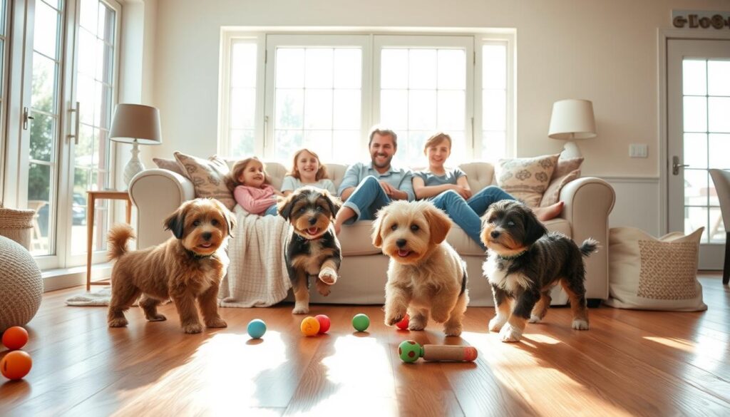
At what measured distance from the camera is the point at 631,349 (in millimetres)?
2137

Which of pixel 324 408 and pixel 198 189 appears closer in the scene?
pixel 324 408

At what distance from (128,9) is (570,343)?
520cm

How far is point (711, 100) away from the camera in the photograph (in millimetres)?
5750

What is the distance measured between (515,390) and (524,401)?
9 cm

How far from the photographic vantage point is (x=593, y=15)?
5.44m

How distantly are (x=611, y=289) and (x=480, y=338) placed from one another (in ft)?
5.16

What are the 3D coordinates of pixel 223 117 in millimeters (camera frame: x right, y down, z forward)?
(-1559, -1005, 5582)

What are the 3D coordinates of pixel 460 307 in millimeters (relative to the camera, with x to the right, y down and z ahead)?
(442, 457, 2336)

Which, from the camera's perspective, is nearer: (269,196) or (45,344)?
(45,344)

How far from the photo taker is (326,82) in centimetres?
557

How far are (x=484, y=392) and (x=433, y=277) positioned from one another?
699 millimetres

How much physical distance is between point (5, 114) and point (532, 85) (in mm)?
4738

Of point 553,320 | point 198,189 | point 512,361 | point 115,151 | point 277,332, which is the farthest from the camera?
point 115,151

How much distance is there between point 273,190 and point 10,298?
1920 mm

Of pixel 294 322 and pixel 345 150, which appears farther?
pixel 345 150

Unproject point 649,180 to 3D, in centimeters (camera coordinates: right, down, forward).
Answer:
(307, -30, 545)

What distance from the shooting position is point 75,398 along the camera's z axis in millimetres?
1423

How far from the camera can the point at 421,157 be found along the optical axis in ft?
18.4

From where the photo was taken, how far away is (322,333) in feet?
7.83

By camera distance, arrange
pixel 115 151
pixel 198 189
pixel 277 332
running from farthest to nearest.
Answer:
pixel 115 151 → pixel 198 189 → pixel 277 332

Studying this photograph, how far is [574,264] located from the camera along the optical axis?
254cm

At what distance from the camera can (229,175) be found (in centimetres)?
388
